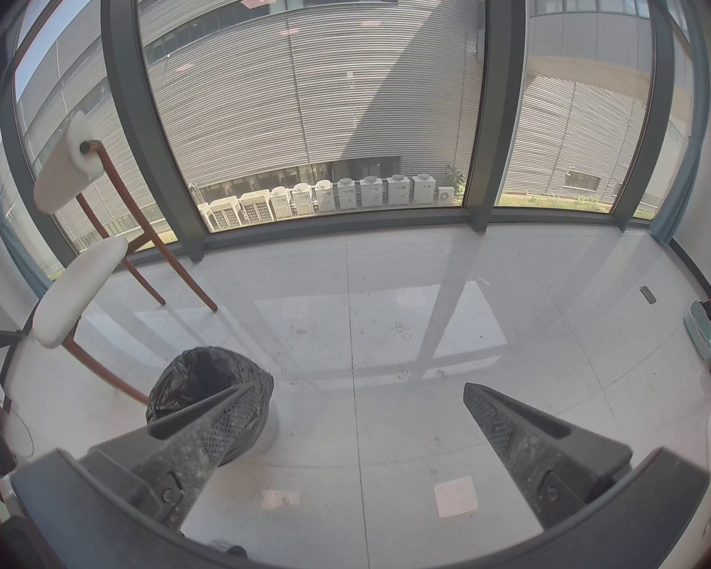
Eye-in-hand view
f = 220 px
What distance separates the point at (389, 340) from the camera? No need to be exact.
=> ~25 inches
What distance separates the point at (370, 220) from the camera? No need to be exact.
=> ~40 inches
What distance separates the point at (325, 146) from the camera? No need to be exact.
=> ~32 inches
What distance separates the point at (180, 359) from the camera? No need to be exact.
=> ~15 inches
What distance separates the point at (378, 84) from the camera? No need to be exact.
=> ~25 inches
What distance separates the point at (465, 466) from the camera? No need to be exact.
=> ~15 inches
